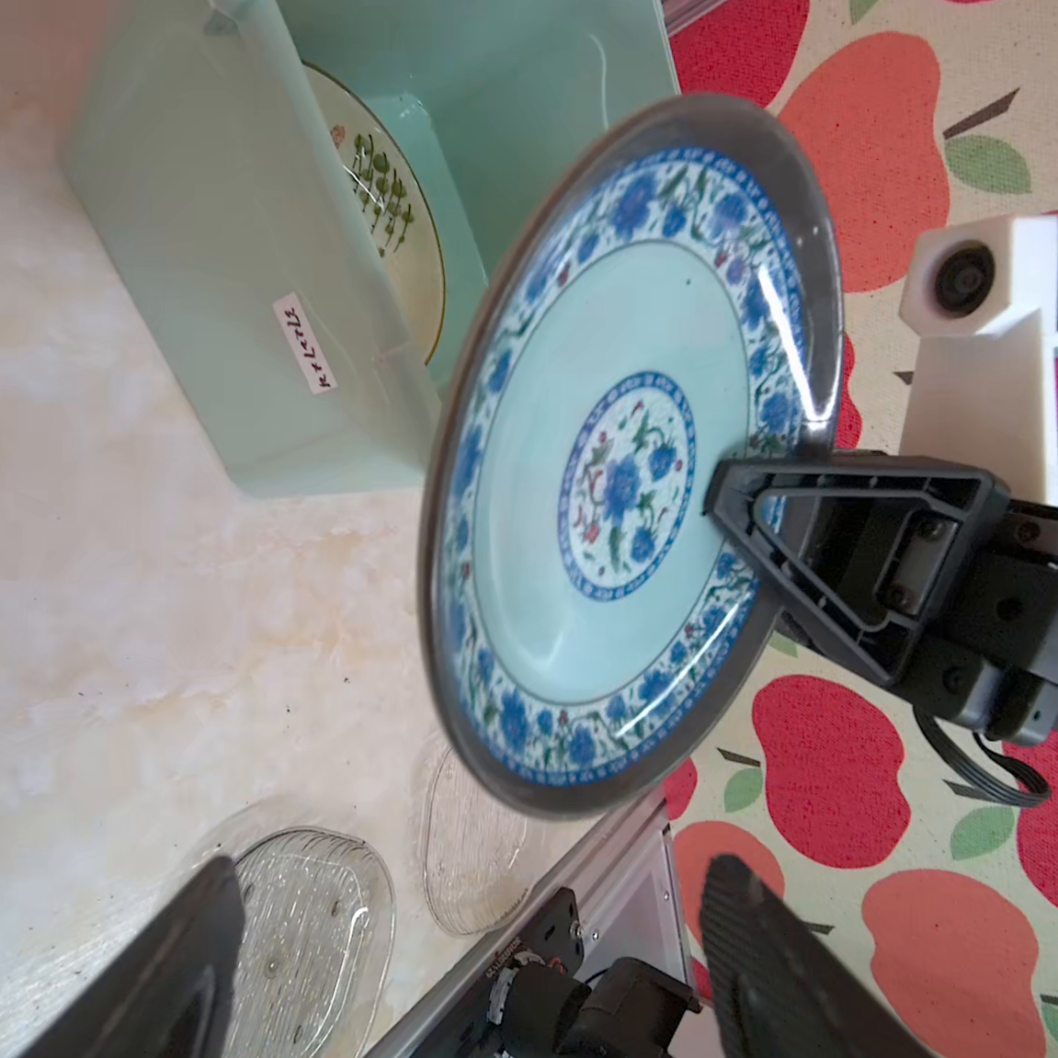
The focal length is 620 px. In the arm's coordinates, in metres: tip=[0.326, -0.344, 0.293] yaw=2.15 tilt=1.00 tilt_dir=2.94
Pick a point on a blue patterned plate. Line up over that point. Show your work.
Blue patterned plate: pixel (657, 334)
Going straight down, the gripper lands at: (8, 733)
Offset right in the picture ≈ 0.053 m
Offset up in the picture ≈ 0.101 m
Picture right, in the arm's axes = (cos(yaw), sin(yaw)) = (cos(2.15), sin(2.15)) = (-0.547, 0.837)
Picture up, in the arm's axes = (-sin(yaw), cos(yaw)) = (-0.837, -0.547)
Move = offset right × picture right + offset up × picture up = 0.053 × (-0.547, 0.837) + 0.101 × (-0.837, -0.547) = (-0.114, -0.011) m
Goal = tip + move = (0.326, -0.344) + (-0.114, -0.011) = (0.212, -0.355) m
Length of the move = √((-0.114)² + (-0.011)²) = 0.115 m
Lined up to begin with (within 0.02 m)? 0.115 ≥ 0.02, so no
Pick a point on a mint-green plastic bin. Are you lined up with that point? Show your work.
Mint-green plastic bin: pixel (204, 169)
Going straight down, the gripper lands at: (8, 733)
Offset right in the picture ≈ 0.015 m
Offset up in the picture ≈ 0.207 m
Picture right, in the arm's axes = (cos(yaw), sin(yaw)) = (cos(2.15), sin(2.15)) = (-0.547, 0.837)
Picture up, in the arm's axes = (-sin(yaw), cos(yaw)) = (-0.837, -0.547)
Move = offset right × picture right + offset up × picture up = 0.015 × (-0.547, 0.837) + 0.207 × (-0.837, -0.547) = (-0.181, -0.101) m
Goal = tip + move = (0.326, -0.344) + (-0.181, -0.101) = (0.145, -0.445) m
Length of the move = √((-0.181)² + (-0.101)²) = 0.207 m
Lined up (within 0.02 m)? 0.207 ≥ 0.02, so no
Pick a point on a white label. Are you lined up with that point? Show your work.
White label: pixel (296, 326)
Going straight down, the gripper lands at: (8, 733)
Offset right in the picture ≈ 0.052 m
Offset up in the picture ≈ 0.157 m
Picture right, in the arm's axes = (cos(yaw), sin(yaw)) = (cos(2.15), sin(2.15)) = (-0.547, 0.837)
Picture up, in the arm's axes = (-sin(yaw), cos(yaw)) = (-0.837, -0.547)
Move = offset right × picture right + offset up × picture up = 0.052 × (-0.547, 0.837) + 0.157 × (-0.837, -0.547) = (-0.160, -0.042) m
Goal = tip + move = (0.326, -0.344) + (-0.160, -0.042) = (0.166, -0.386) m
Length of the move = √((-0.160)² + (-0.042)²) = 0.165 m
Lined up (within 0.02 m)? 0.165 ≥ 0.02, so no
